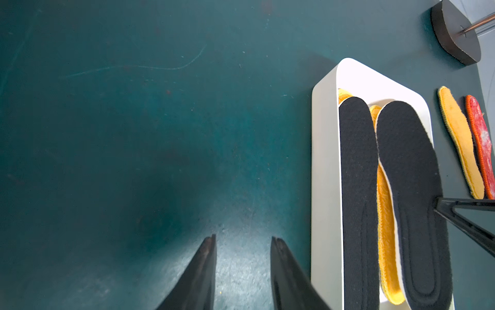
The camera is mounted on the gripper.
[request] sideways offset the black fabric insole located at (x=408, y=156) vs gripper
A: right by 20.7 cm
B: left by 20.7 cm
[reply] A
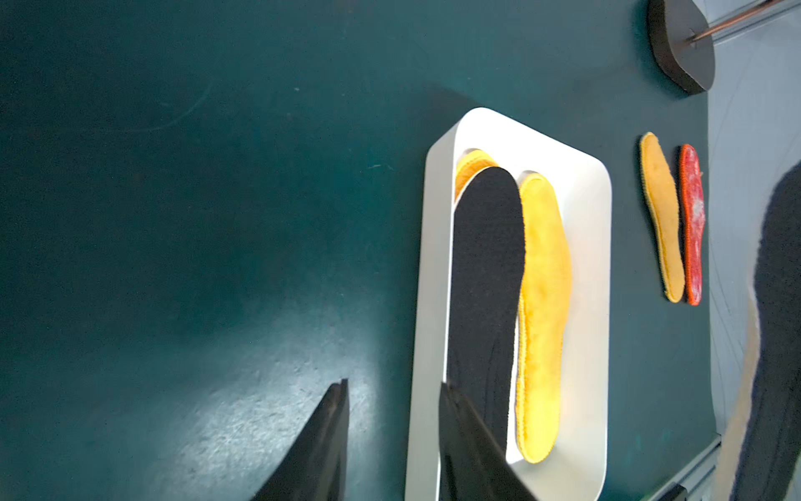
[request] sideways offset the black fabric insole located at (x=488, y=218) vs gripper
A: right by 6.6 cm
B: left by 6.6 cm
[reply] A
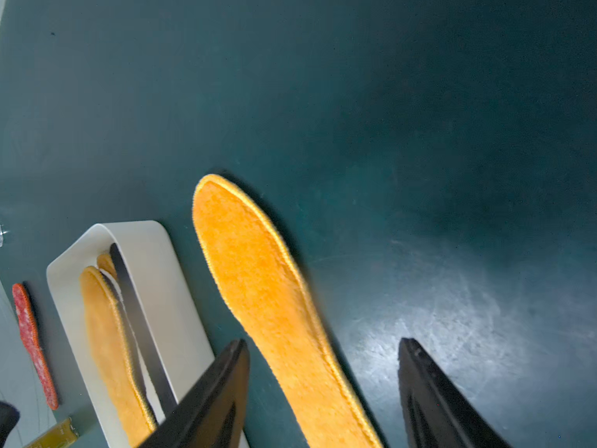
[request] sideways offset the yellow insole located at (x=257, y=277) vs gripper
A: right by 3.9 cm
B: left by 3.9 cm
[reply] B
